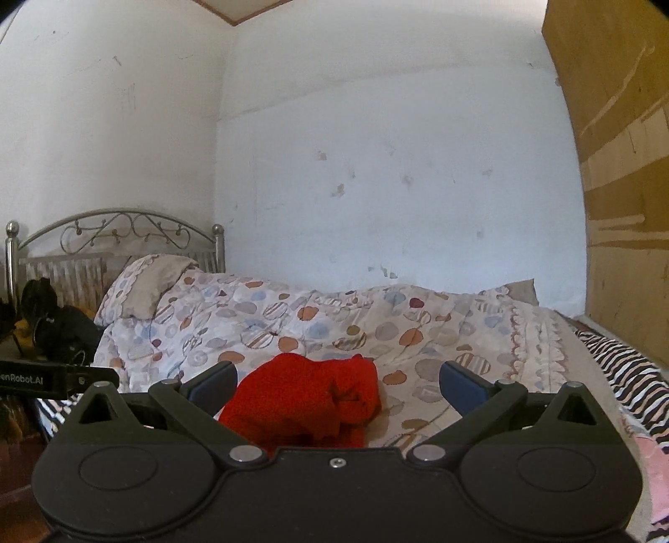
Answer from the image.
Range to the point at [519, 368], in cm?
53.6
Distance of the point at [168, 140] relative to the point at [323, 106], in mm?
1025
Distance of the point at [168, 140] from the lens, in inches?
64.8
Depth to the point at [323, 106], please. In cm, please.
173.1
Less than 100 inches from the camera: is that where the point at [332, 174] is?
Yes
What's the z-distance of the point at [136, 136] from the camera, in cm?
141.7
